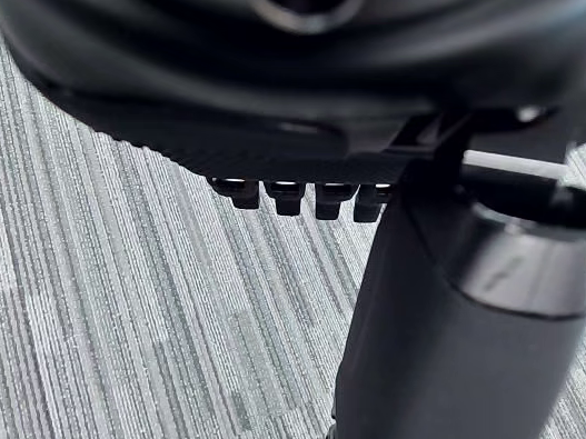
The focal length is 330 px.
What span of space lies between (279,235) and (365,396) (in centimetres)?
45.4

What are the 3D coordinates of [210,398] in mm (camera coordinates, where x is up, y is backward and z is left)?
(-227, -405, 105)

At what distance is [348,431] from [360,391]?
10 millimetres

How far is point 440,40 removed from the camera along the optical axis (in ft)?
0.138

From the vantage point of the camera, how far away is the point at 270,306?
1.523 ft

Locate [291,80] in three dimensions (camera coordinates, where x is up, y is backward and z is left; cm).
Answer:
(1.9, -4.7, 0.0)

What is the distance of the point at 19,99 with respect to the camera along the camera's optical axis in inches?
20.09

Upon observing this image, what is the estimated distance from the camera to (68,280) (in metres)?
0.429

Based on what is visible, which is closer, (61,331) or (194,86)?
(194,86)

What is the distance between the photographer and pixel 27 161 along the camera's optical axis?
477 mm

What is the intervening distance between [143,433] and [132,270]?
0.201 meters

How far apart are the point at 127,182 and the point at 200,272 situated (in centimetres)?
16.6

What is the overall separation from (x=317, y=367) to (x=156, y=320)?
22.5 centimetres

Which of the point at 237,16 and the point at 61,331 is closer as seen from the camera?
the point at 237,16

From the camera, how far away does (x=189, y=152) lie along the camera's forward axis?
0.071 m

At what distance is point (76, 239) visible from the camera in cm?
45.1

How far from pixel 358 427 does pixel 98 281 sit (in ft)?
1.516

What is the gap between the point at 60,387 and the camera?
0.380 meters

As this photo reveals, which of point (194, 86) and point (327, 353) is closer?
point (194, 86)

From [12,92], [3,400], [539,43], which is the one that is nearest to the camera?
[539,43]

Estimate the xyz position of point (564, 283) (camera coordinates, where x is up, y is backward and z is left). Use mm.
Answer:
(-8, -39, -34)

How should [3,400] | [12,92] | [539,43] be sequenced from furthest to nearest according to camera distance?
[12,92], [3,400], [539,43]

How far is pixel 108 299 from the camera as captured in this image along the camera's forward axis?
0.429 metres
